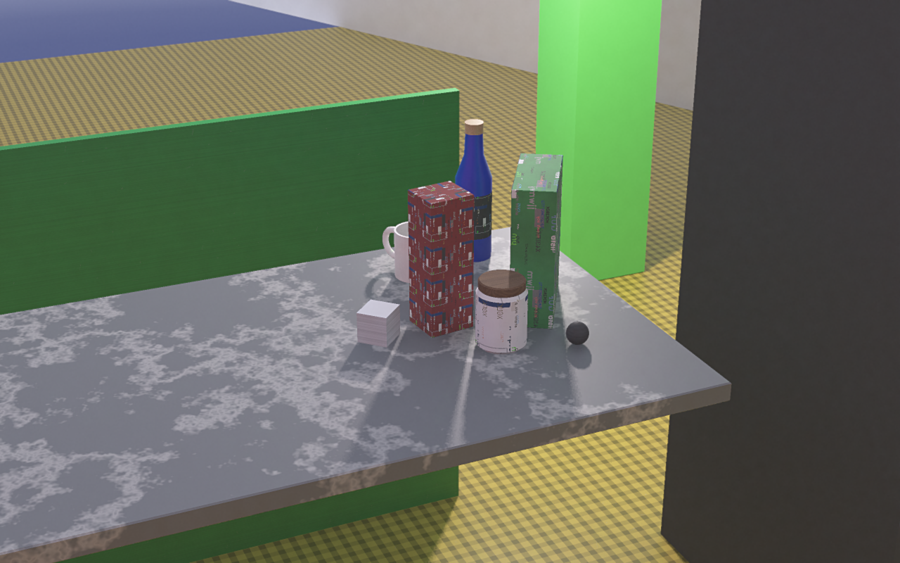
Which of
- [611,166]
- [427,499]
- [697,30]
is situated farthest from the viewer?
[697,30]

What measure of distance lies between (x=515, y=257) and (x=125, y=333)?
584 mm

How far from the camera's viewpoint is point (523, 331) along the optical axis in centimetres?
194.8

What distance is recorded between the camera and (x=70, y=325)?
203.6 centimetres

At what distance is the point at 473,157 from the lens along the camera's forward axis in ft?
7.168

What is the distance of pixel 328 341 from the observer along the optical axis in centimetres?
198.8

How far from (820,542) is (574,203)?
5.519ft

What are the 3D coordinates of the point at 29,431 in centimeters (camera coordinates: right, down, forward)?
(-54.2, 19.3, 176.0)

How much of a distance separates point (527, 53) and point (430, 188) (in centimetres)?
410.3

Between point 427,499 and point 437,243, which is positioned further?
point 427,499

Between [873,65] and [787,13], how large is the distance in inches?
8.40

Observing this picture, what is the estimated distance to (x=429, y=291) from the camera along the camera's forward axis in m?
1.970

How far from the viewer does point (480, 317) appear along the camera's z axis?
1.937 metres

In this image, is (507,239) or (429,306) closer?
(429,306)

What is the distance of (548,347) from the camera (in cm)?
197.1

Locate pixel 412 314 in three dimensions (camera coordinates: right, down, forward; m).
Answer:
(-0.056, 0.050, 2.036)

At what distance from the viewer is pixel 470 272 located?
78.34 inches
